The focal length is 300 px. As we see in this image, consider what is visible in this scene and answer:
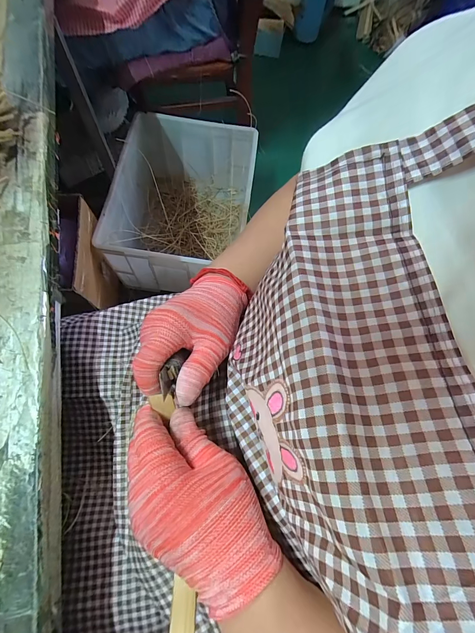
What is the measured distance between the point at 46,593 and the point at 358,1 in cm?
170.6

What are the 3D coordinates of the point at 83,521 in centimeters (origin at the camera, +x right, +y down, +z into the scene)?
(-18.5, 24.6, 35.6)

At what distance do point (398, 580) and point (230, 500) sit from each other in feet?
0.356

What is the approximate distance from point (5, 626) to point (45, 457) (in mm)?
127

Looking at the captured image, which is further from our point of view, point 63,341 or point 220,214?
point 220,214

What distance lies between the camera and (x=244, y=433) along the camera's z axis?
0.232 meters

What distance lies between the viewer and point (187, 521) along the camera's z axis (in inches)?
6.84

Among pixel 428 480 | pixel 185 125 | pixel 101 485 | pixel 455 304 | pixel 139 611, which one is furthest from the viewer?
pixel 185 125

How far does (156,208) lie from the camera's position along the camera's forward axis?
1.042 m

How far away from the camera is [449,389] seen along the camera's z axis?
12.6 centimetres

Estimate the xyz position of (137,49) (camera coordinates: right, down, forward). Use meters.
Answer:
(-0.248, -0.659, 0.733)

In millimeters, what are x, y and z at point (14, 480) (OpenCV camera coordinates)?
(-211, 156, 281)

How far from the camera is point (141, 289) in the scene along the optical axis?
1.004m

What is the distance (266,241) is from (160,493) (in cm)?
26.2

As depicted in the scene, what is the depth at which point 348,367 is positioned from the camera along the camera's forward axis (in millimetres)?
144

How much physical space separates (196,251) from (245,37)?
0.587m

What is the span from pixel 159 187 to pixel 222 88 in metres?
0.360

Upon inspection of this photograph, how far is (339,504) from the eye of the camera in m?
0.116

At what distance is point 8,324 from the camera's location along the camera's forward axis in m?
0.329

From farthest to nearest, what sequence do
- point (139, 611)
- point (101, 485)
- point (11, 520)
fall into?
point (101, 485) → point (139, 611) → point (11, 520)

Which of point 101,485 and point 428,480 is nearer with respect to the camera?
point 428,480

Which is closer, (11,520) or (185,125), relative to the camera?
(11,520)

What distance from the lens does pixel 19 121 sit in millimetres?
421
